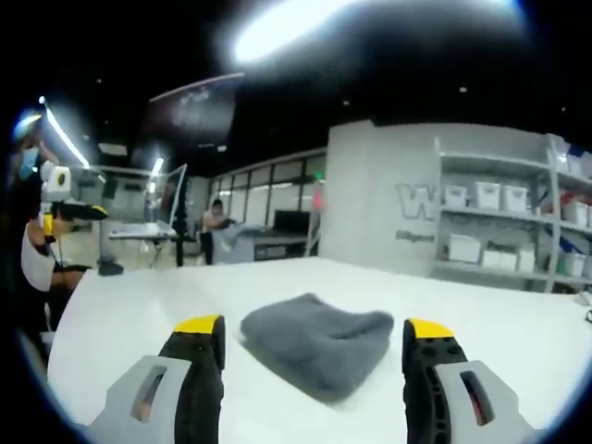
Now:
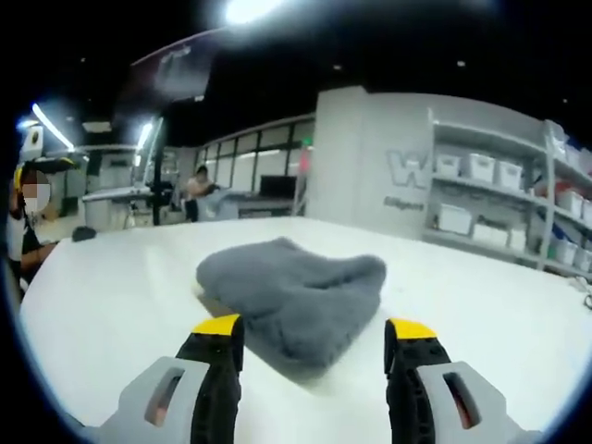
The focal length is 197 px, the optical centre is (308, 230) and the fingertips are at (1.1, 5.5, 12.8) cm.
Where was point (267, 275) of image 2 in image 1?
[300, 329]
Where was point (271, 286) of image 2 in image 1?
[303, 337]
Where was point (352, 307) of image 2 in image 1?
[368, 353]
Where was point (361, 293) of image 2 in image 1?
[374, 342]
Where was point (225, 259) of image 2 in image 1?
[263, 316]
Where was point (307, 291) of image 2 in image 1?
[332, 341]
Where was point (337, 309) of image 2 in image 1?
[355, 355]
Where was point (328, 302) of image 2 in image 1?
[349, 350]
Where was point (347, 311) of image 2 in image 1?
[363, 356]
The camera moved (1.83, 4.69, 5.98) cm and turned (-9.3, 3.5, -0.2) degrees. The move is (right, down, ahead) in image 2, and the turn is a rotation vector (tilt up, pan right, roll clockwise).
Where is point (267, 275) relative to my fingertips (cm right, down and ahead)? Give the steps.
Match in image 1: (300, 329)
Lens distortion: small
Without the rotation = (300, 329) rotated by (9.3, -3.5, 0.2) degrees = (289, 292)
Parallax in x = 289 - 267 = 22 px
Pixels from centre = 289 - 308 = -19 px
Depth = (focal length * move right - pixels from centre * move ahead) / parallax = (197 * 1.83 - (-19) * 5.98) / 22 = (360.51 - (-113.62)) / 22 = 474.13 / 22 = 21.6 cm
Right of the camera: about -4.6 cm
Down from the camera: about 5.1 cm
From the fingertips = (right, down, depth) - fingertips = (-4.6, 5.1, 21.6) - (1.1, 5.5, 12.8) = (-5.7, -0.4, 8.8) cm
Between the fingers? no
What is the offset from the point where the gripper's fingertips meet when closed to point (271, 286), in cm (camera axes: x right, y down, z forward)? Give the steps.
Match in image 1: (303, 337)
Lens distortion: too large to triangulate
Depth: about 18.8 cm
Right of the camera: about -3.7 cm
Down from the camera: about 5.6 cm
From the fingertips = (right, down, depth) - fingertips = (-3.7, 5.6, 18.8) - (1.1, 5.5, 12.8) = (-4.8, 0.1, 6.0) cm
Between the fingers? no
